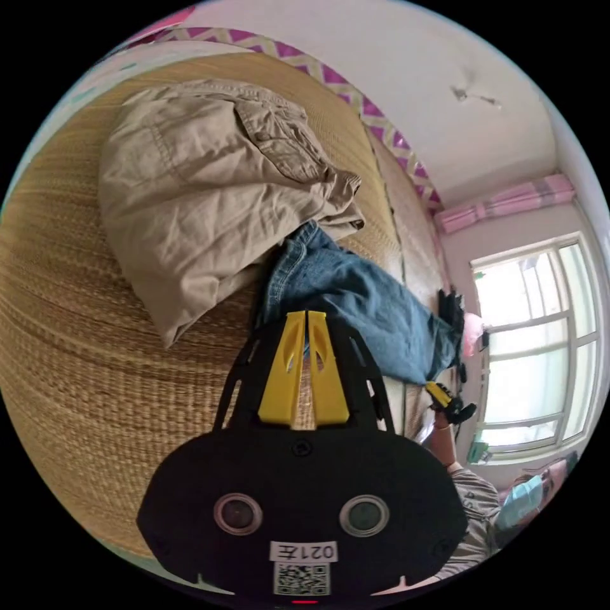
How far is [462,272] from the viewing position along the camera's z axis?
1744 mm

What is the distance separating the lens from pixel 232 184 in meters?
0.170

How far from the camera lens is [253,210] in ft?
0.517

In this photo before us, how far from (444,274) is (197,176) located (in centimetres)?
212.3

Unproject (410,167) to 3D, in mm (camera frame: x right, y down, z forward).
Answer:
(1213, -1676, 1489)

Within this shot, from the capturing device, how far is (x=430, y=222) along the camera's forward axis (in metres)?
1.717

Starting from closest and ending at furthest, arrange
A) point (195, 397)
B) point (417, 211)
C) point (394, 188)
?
1. point (195, 397)
2. point (394, 188)
3. point (417, 211)

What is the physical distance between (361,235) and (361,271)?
4.90 inches

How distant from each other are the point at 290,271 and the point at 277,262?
2.1 cm

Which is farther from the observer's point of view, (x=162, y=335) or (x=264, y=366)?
(x=162, y=335)

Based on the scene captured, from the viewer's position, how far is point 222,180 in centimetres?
16.2

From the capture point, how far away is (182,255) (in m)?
0.109

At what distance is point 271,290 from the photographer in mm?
228

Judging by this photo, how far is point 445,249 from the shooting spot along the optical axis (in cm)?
192.5

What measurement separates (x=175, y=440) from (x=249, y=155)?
1.230 ft

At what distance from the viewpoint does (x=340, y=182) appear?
1.000 feet

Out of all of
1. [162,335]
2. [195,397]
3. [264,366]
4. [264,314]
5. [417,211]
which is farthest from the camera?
[417,211]

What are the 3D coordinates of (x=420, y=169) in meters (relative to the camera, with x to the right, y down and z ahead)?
(1.366, -1.687, 1.478)

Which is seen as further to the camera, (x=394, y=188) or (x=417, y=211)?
(x=417, y=211)

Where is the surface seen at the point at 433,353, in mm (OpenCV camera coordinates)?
(643, 218, 762)

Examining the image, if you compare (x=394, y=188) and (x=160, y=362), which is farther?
(x=394, y=188)

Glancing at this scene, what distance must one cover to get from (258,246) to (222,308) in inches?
3.46

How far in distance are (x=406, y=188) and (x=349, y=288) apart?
1.556 metres
